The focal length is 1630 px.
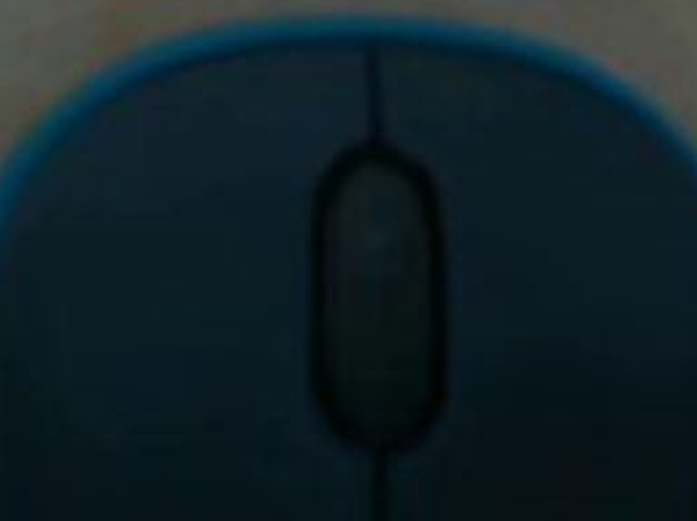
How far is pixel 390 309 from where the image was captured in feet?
0.364

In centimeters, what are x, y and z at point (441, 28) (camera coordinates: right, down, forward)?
(0.7, -1.7, 12.2)

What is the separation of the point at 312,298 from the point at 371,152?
0.036 ft

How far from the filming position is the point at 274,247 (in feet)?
0.365

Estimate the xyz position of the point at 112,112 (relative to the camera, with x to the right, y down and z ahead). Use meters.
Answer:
(-0.017, -0.011, 0.116)

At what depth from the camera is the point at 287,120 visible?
114 mm

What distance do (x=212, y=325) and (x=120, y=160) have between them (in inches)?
0.55

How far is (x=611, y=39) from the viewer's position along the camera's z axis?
0.128m

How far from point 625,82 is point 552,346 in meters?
0.026

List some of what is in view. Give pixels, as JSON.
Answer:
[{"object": "mouse", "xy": [366, 479]}]

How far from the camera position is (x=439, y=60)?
118 mm

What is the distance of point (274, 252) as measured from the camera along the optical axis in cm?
11.1

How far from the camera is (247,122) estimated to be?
11.4 cm

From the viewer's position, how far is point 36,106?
12.4 centimetres

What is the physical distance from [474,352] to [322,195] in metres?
0.015
